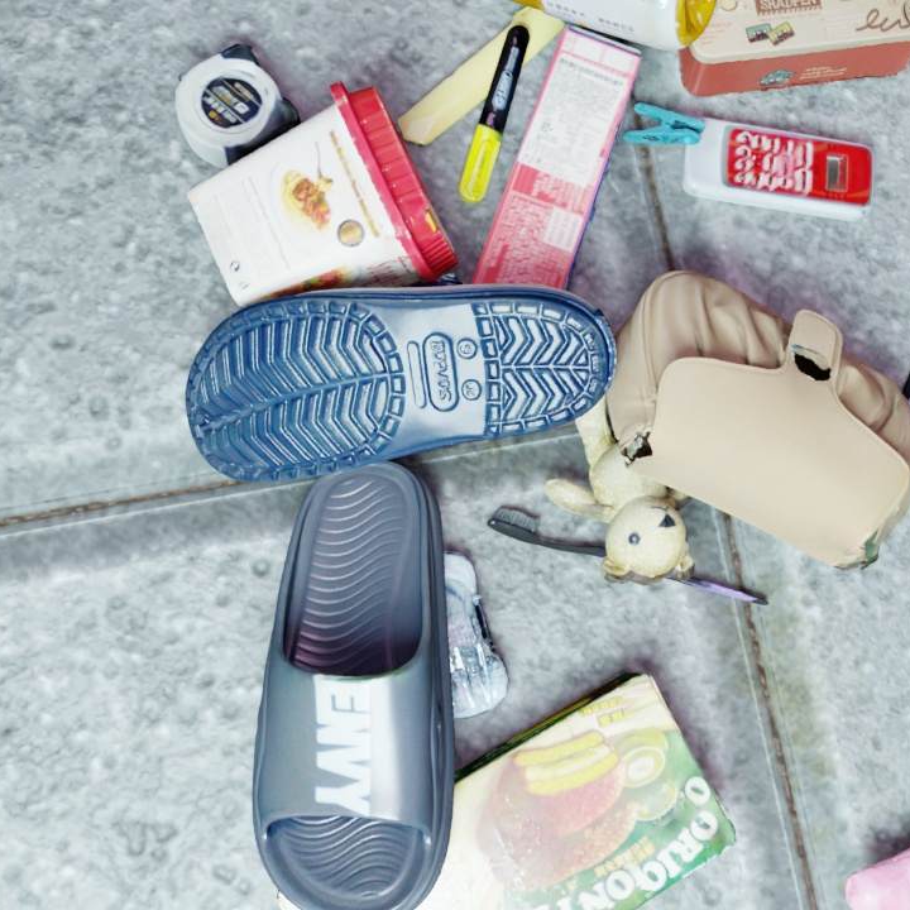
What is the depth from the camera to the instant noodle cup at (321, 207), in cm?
69.2
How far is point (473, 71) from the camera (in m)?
0.76
